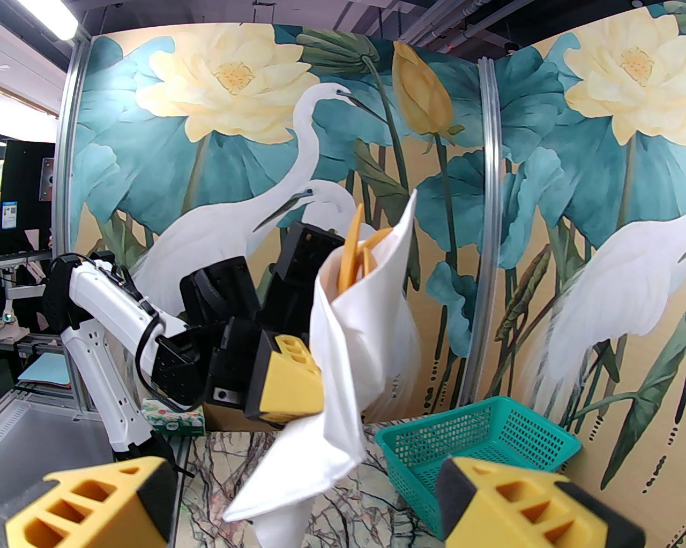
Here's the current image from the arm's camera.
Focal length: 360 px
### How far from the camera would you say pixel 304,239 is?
9.7 in

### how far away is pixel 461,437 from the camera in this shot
25.4 in

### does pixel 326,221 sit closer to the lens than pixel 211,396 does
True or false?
False

